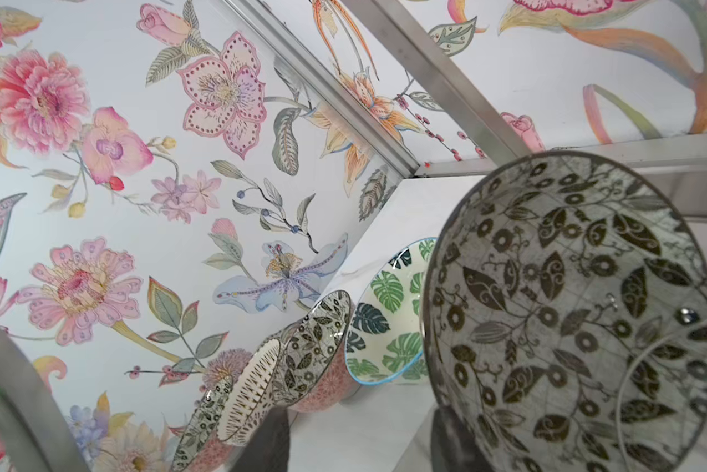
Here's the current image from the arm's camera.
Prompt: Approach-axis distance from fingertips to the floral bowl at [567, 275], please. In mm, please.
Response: 84mm

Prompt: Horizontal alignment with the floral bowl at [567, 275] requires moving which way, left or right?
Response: right

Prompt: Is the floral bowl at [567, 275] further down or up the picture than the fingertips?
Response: up

